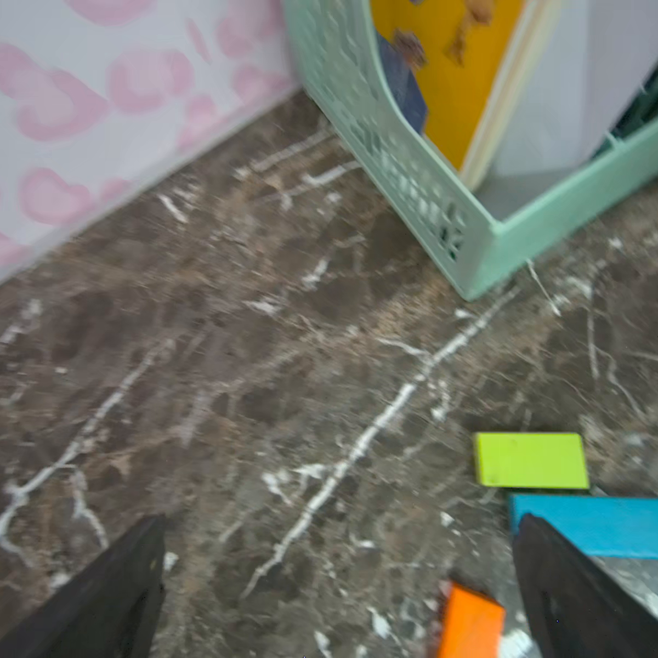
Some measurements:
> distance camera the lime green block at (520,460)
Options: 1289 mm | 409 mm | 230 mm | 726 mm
230 mm
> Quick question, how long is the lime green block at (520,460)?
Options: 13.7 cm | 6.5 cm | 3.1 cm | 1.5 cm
6.5 cm
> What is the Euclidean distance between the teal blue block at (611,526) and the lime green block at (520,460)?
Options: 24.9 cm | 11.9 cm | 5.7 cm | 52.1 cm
5.7 cm
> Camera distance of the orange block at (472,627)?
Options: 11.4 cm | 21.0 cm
21.0 cm
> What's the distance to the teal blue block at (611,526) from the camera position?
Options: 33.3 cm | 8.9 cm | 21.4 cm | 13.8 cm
21.4 cm
